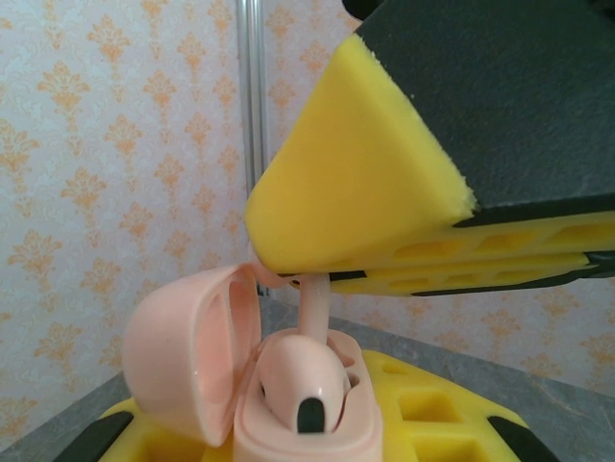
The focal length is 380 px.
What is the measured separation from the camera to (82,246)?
49.6 cm

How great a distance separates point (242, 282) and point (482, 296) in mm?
650

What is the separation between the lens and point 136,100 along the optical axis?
53.2 cm

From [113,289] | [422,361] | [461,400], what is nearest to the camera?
[461,400]

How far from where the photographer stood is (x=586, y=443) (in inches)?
17.81

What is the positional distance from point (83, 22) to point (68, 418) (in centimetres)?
50.0

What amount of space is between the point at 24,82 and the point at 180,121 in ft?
0.731

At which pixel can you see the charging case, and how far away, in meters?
[183, 356], 0.047 meters

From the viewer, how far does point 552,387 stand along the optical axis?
0.538m

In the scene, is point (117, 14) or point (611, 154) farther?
point (117, 14)

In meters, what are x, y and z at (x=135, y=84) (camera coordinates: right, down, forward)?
(-0.234, -0.207, 0.526)

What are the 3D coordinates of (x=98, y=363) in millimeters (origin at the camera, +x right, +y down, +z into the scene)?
(-295, 189, 541)

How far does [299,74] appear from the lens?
0.682m

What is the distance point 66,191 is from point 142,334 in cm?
50.3

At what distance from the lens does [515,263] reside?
2.83 inches

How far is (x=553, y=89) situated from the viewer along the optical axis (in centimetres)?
4.8

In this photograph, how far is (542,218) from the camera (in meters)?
0.047

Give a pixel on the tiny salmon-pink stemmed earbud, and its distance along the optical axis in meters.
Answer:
(312,300), 0.069 meters

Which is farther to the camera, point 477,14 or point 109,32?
point 109,32
